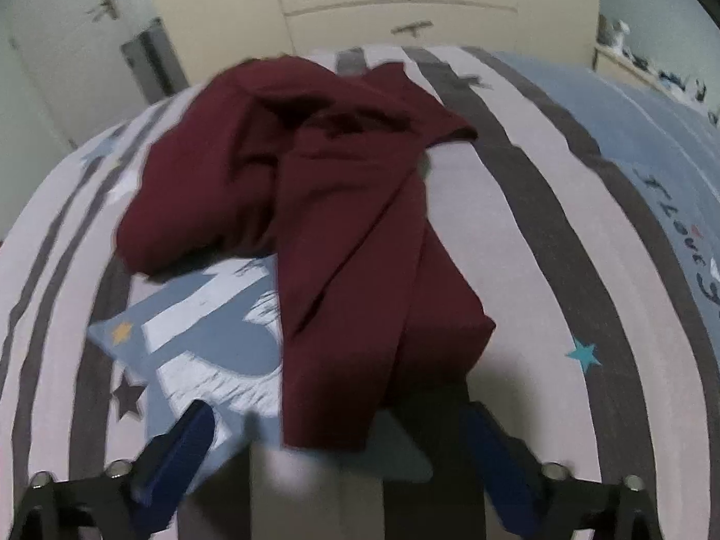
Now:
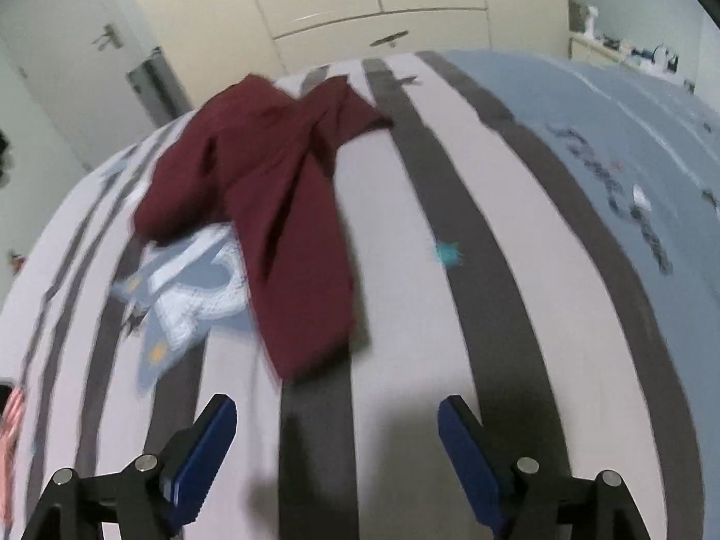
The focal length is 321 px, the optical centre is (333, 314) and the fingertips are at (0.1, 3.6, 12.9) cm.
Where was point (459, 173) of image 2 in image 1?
[572, 224]
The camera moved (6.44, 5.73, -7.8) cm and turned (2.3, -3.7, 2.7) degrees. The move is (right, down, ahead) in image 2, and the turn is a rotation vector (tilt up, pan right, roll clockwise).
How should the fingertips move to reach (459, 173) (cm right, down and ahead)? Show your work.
Same point in image 1: (572, 224)
Lens distortion: too large to triangulate
Depth by eye ≈ 23.7 cm
Right of the camera ≈ 10.6 cm
Down from the camera ≈ -11.9 cm
Offset = (right, down, depth) − fingertips = (10.6, -11.9, 23.7) − (0.1, 3.6, 12.9) = (10.5, -15.5, 10.8) cm
Would the fingertips close on that exact spot? no
